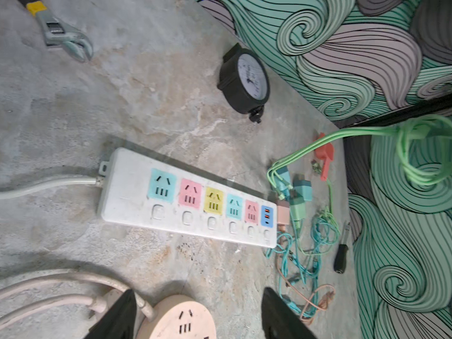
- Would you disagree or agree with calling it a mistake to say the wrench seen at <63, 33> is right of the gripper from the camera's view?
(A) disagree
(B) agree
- B
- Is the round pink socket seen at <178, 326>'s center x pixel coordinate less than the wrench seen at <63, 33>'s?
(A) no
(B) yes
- A
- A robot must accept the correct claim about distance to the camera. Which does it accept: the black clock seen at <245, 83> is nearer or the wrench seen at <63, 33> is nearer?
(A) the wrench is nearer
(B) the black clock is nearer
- A
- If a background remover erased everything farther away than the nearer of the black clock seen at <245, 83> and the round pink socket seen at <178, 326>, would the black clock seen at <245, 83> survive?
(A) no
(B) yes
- A
